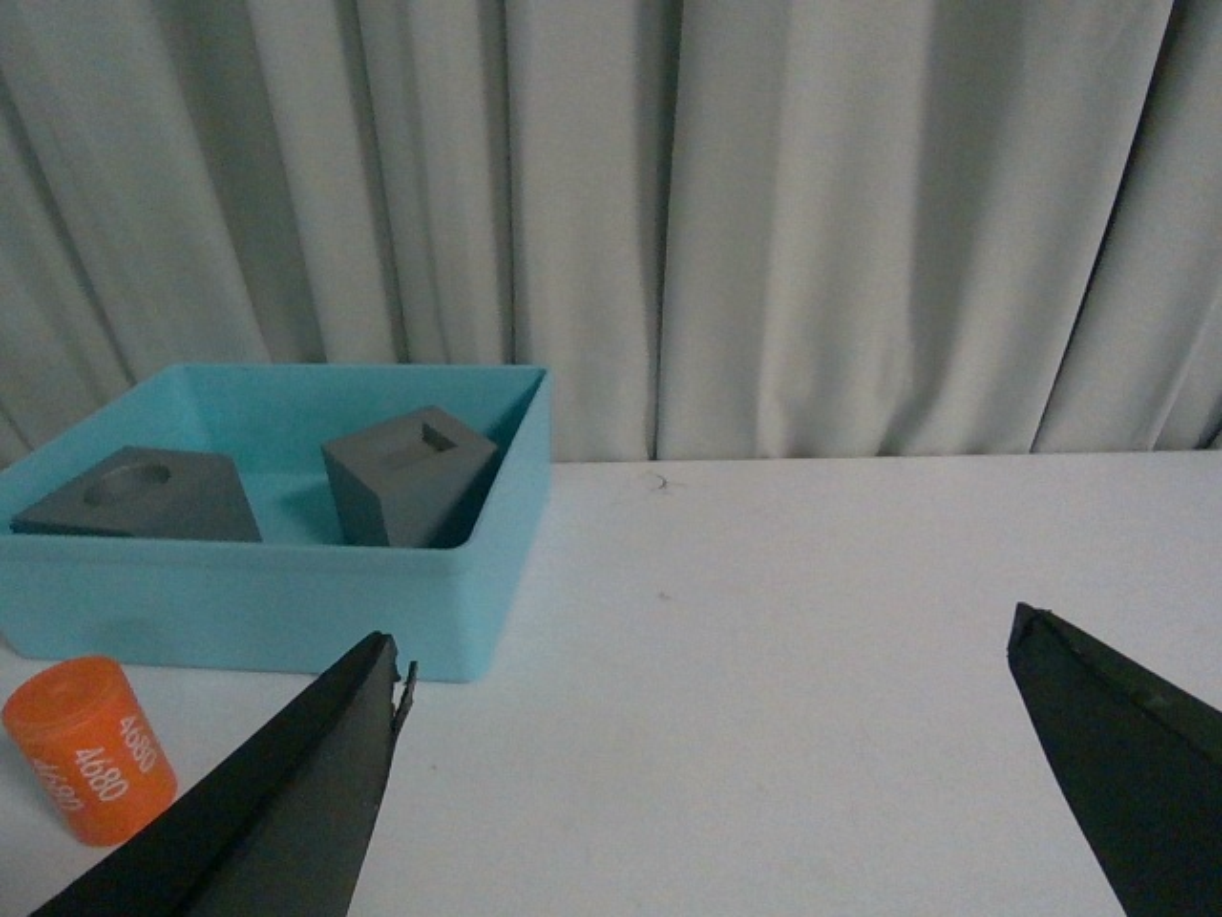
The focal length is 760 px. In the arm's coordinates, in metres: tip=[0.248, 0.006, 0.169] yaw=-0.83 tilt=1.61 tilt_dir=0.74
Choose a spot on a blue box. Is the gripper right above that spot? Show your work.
Blue box: at (443, 616)
Where the gripper would land: below the picture
Offset right in the picture ≈ -0.105 m
Offset up in the picture ≈ 0.247 m
Picture right, in the arm's axes = (cos(yaw), sin(yaw)) = (cos(-0.83), sin(-0.83)) = (0.675, -0.738)
Picture up, in the arm's axes = (-sin(yaw), cos(yaw)) = (0.738, 0.675)
Move = offset right × picture right + offset up × picture up = -0.105 × (0.675, -0.738) + 0.247 × (0.738, 0.675) = (0.111, 0.244) m
Goal = tip + move = (0.248, 0.006) + (0.111, 0.244) = (0.359, 0.250) m
Length of the move = √(0.111² + 0.244²) = 0.268 m
Lined up (within 0.02 m)? 0.268 ≥ 0.02, so no
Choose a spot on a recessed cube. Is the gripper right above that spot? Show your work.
Recessed cube: at (405, 476)
Where the gripper would land: below the picture
Offset right in the picture ≈ -0.145 m
Offset up in the picture ≈ 0.347 m
Picture right, in the arm's axes = (cos(yaw), sin(yaw)) = (cos(-0.83), sin(-0.83)) = (0.675, -0.738)
Picture up, in the arm's axes = (-sin(yaw), cos(yaw)) = (0.738, 0.675)
Move = offset right × picture right + offset up × picture up = -0.145 × (0.675, -0.738) + 0.347 × (0.738, 0.675) = (0.158, 0.341) m
Goal = tip + move = (0.248, 0.006) + (0.158, 0.341) = (0.406, 0.347) m
Length of the move = √(0.158² + 0.341²) = 0.376 m
Lined up (within 0.02 m)? 0.376 ≥ 0.02, so no
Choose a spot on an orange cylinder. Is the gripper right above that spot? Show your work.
Orange cylinder: at (79, 725)
Where the gripper would land: below the picture
Offset right in the picture ≈ -0.246 m
Offset up in the picture ≈ 0.159 m
Picture right, in the arm's axes = (cos(yaw), sin(yaw)) = (cos(-0.83), sin(-0.83)) = (0.675, -0.738)
Picture up, in the arm's axes = (-sin(yaw), cos(yaw)) = (0.738, 0.675)
Move = offset right × picture right + offset up × picture up = -0.246 × (0.675, -0.738) + 0.159 × (0.738, 0.675) = (-0.049, 0.289) m
Goal = tip + move = (0.248, 0.006) + (-0.049, 0.289) = (0.199, 0.295) m
Length of the move = √((-0.049)² + 0.289²) = 0.293 m
Lined up (within 0.02 m)? 0.293 ≥ 0.02, so no
